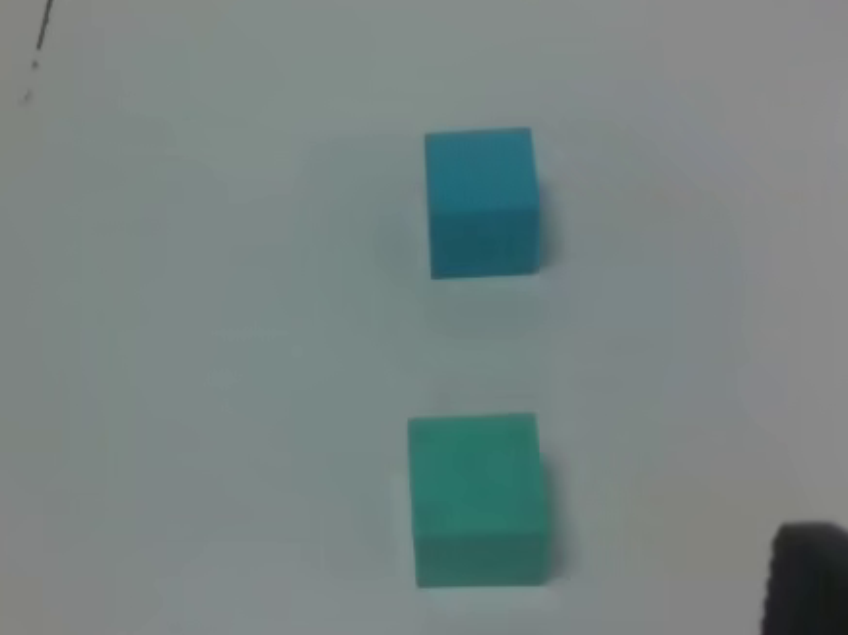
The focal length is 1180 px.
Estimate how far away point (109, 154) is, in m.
0.46
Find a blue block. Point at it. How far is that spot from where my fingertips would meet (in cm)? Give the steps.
Where the fingertips would meet: at (319, 593), depth ≈ 12.0 cm
Blue block: at (478, 171), depth ≈ 38.6 cm
Ahead = object depth - fingertip depth = 38.6 - 12.0 = 26.6 cm
Right of the fingertips ≈ 5.7 cm
Down from the fingertips ≈ -7.1 cm
Distance = √(ahead² + right² + down²) = √(26.6² + 5.7² + (-7.1)²) = 28.1 cm
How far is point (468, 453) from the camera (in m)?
0.32
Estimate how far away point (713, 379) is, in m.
0.37
